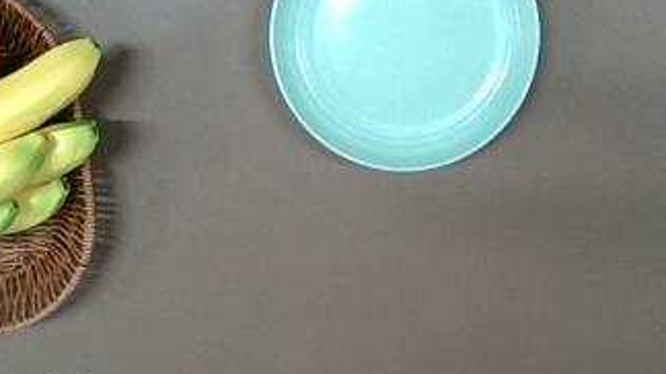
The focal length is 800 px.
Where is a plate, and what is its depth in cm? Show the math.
Pixel: (405, 21)
Opposite edges: (270, 34), (539, 34)
Span in pixels = 539 - 270 = 269 px
True span ≈ 19.9 cm
Depth = focal length × true span / span in pixels = 800 × 19.9 / 269 = 59.2 cm
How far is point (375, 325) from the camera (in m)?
0.65
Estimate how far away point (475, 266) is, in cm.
63.8
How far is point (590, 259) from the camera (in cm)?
63.4
